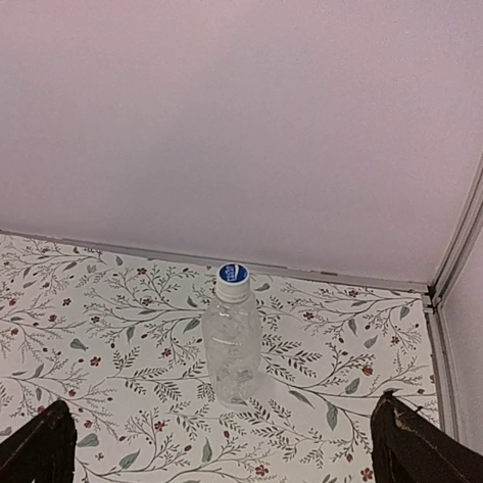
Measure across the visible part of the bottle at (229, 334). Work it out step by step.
Real size ~ 6.2 cm
Edges: (203, 338), (261, 330)
Apparent size = sqrt((261 - 203)**2 + (338 - 330)**2) = 59 px
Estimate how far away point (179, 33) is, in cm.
40.7
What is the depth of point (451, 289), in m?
0.52
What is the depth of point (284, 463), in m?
0.35
